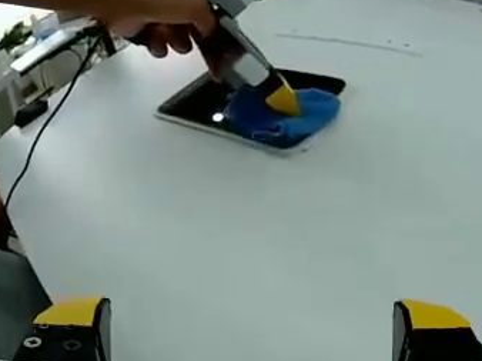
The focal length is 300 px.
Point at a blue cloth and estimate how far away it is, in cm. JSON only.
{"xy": [253, 119], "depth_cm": 30.6}
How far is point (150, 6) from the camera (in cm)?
21.5
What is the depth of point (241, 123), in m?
0.311
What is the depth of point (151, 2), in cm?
21.3
